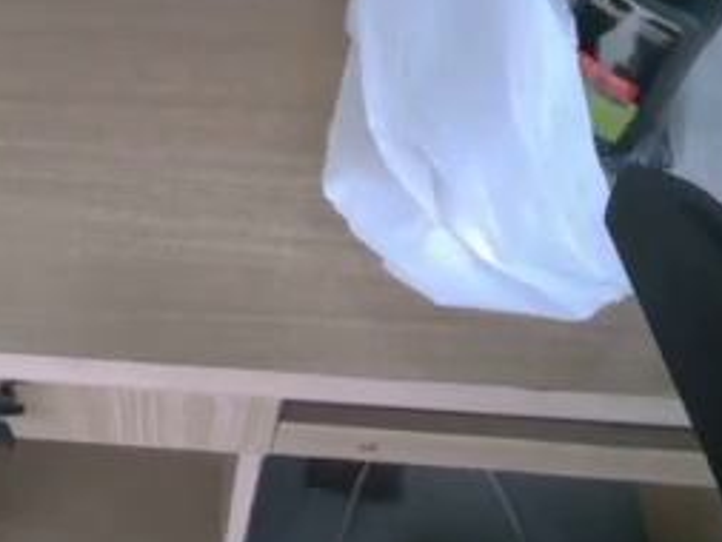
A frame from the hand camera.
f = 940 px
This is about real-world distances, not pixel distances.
1. Length of the straight line joining point (115,312) and point (557,486)? Reply in plain English.
Straight line: 85.9 cm.
2. Does point (192,517) lie farther from the camera than point (47,92)?
yes
3. Which one is more in the foreground, point (592,469) or point (557,486)? Reply in plain English.
Point (592,469) is closer to the camera.
4. Give an estimate of the distance between point (47,92) and point (192,517). Reply in plain English.
57.7 cm or so.
5. I want to know how far point (115,312) is from the camera. Reply in plain English.
I'd estimate 42.2 cm.
6. I need to know if point (680,106) is closer than 100 cm to the camera.
yes
7. Estimate the distance that separates point (592,469) and point (680,106). Reply in plain English.
Close to 20.8 cm.
8. Depth estimate for point (466,215), please. Reply in plain English.
Roughly 41.0 cm from the viewpoint.
